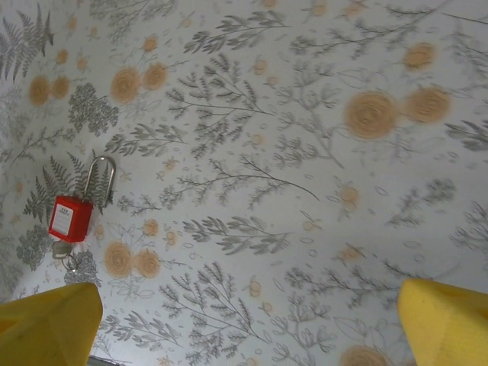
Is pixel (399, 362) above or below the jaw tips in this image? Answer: below
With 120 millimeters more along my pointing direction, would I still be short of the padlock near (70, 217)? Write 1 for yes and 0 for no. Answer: 1
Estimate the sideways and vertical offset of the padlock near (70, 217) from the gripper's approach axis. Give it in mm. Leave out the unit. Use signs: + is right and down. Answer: [-195, 102]
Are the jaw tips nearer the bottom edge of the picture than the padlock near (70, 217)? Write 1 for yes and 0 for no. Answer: 1
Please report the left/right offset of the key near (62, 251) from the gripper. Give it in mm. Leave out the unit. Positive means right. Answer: -211
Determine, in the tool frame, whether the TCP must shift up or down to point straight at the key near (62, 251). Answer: down
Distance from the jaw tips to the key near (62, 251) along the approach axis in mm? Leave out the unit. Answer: 207
